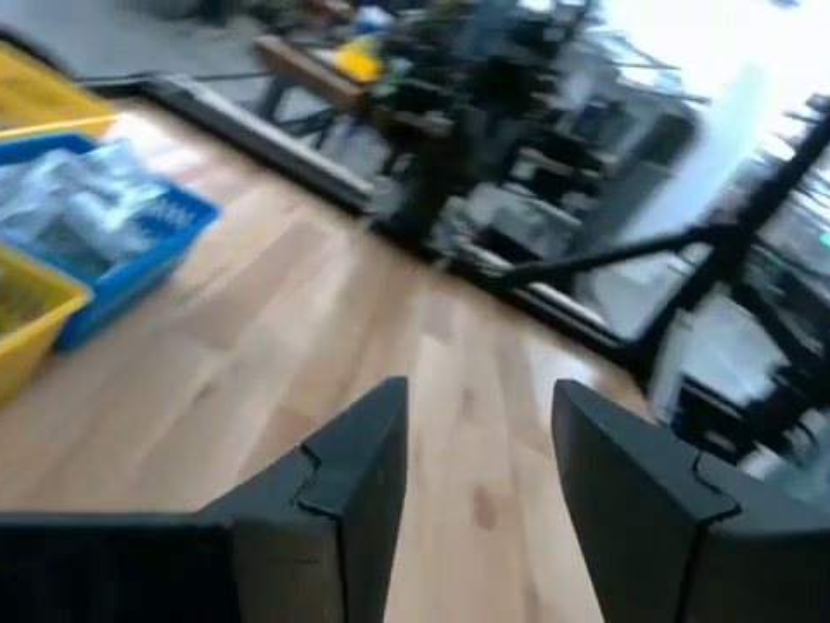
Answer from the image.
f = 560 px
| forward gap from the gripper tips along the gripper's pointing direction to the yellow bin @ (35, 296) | 147 millimeters |
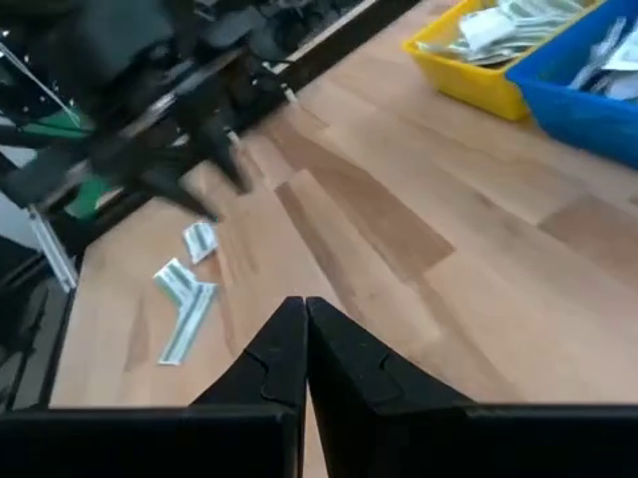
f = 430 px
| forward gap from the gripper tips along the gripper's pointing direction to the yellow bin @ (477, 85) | 273 millimeters |
